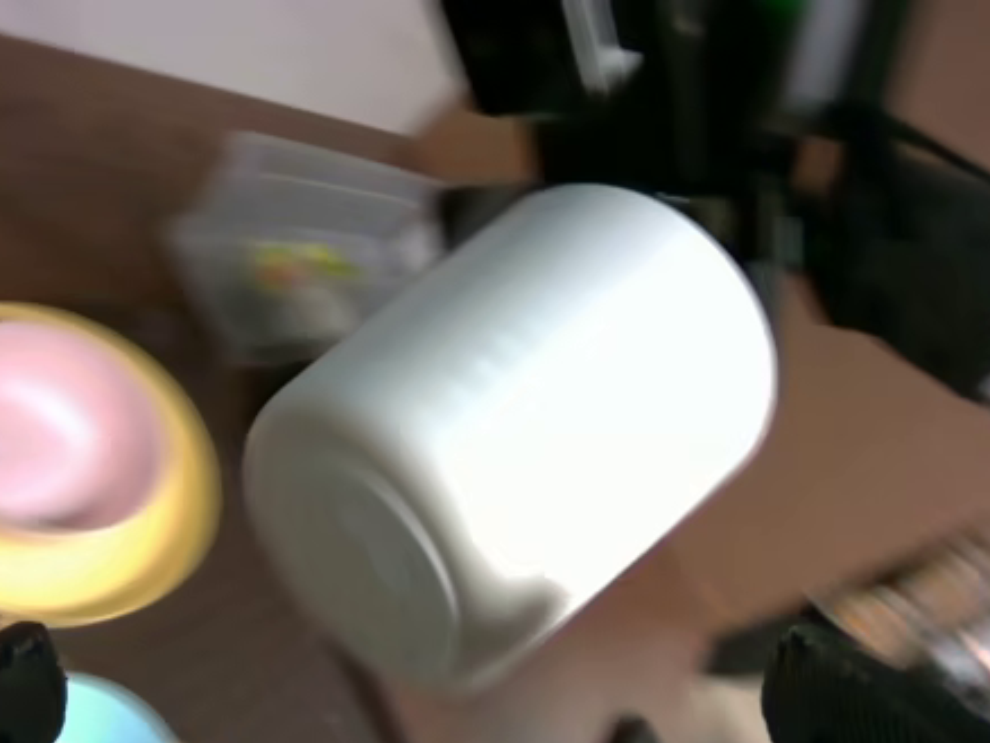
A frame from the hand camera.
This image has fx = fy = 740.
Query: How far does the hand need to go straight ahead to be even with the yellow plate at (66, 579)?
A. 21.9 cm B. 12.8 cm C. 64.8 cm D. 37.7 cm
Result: A.
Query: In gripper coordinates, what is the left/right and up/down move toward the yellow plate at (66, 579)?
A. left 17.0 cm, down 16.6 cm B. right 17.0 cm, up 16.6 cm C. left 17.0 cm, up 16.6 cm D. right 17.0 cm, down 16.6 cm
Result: A.
